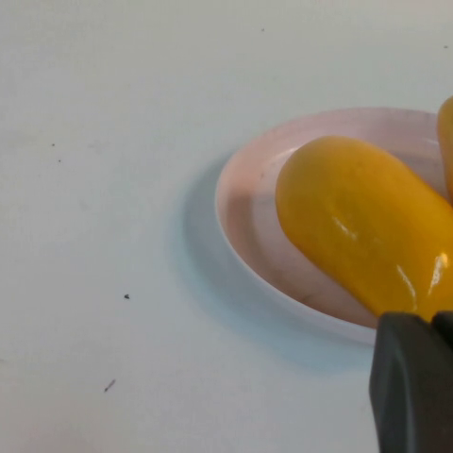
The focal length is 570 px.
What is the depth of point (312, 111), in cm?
41.0
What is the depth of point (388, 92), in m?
0.42
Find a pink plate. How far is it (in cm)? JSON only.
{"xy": [294, 283], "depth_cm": 29.0}
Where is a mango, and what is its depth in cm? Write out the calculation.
Position in the image: (361, 216)
Edges: (337, 280), (421, 179)
Size in pixels = sqrt((421 - 337)**2 + (280 - 179)**2) = 131 px
Real size ~ 6.0 cm
Distance from the camera = focal length * real size / size in pixels = 570 * 6.0 / 131 = 26.1 cm
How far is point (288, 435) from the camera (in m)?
0.23
